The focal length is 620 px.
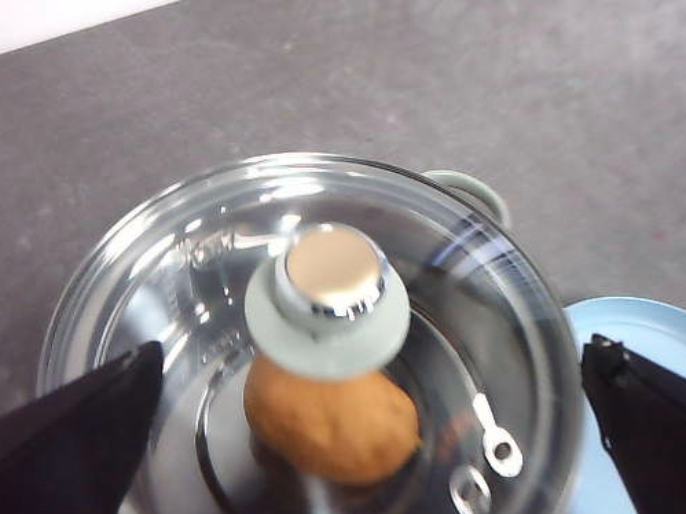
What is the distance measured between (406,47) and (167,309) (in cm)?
46.0

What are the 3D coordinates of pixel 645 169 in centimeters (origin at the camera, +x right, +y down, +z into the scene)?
(29.3, -8.5, 59.0)

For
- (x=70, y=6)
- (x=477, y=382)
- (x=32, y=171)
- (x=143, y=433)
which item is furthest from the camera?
(x=70, y=6)

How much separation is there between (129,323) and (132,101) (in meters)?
0.337

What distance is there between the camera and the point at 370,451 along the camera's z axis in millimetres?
309

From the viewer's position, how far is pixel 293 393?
318 millimetres

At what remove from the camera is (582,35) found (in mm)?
727

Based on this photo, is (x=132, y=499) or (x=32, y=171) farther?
(x=32, y=171)

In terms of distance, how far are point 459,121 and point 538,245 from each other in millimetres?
161

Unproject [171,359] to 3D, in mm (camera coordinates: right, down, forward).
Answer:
(-94, 56, 351)

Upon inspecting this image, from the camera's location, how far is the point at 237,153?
0.559m

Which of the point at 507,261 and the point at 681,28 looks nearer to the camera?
the point at 507,261

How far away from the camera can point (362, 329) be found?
0.267 m

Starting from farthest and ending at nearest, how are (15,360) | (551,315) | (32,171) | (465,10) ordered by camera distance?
(465,10) > (32,171) > (15,360) > (551,315)

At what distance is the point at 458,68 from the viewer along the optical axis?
2.183 ft

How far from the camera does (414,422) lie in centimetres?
33.0

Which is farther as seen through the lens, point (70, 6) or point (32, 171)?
point (70, 6)

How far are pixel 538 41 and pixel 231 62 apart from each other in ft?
1.156

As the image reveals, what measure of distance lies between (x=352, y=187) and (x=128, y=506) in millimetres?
201

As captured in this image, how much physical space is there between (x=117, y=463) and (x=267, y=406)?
21.1cm

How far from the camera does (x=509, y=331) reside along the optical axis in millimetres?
333

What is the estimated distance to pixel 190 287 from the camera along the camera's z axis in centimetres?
34.7

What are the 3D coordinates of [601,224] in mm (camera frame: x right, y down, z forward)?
(229, -29, 542)
